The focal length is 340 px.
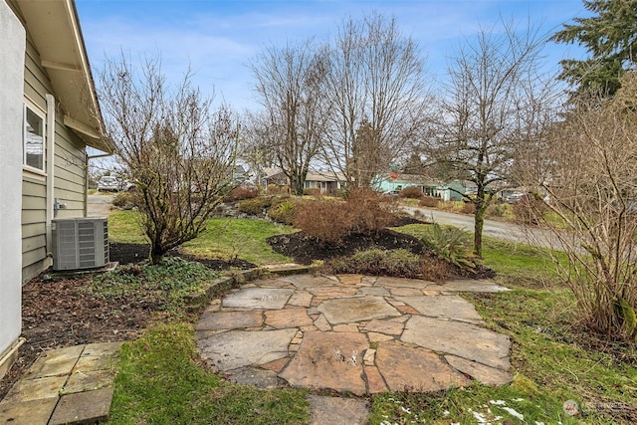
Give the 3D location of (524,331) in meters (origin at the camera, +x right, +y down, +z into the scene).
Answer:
(1.93, 1.12, 3.19)

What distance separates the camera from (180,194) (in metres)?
4.71

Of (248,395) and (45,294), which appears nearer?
(248,395)

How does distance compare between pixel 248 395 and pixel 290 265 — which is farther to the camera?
pixel 290 265

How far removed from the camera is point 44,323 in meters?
2.98

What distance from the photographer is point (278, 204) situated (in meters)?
12.5

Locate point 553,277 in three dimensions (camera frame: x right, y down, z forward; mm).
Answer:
(2696, 741, 3896)

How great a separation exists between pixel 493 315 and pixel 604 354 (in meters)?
1.02

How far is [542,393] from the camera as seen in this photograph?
2.12 m

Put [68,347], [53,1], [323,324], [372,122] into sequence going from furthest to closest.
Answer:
[372,122] → [53,1] → [323,324] → [68,347]

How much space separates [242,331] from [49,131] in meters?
4.47

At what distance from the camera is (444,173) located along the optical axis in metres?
6.89

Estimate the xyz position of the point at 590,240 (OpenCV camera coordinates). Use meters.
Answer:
(2.41, 0.25, 3.01)

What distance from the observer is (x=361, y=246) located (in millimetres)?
6953

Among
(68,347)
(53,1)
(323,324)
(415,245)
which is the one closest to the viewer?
(68,347)

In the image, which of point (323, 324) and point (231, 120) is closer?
point (323, 324)

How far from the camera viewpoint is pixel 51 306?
3.43m

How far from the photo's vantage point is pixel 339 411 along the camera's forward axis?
1920 mm

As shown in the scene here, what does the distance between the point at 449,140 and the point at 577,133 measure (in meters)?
3.48

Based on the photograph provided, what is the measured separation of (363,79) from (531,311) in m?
10.0

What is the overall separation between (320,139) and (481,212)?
7.72m

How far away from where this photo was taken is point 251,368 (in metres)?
2.41

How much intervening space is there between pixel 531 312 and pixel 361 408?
280cm
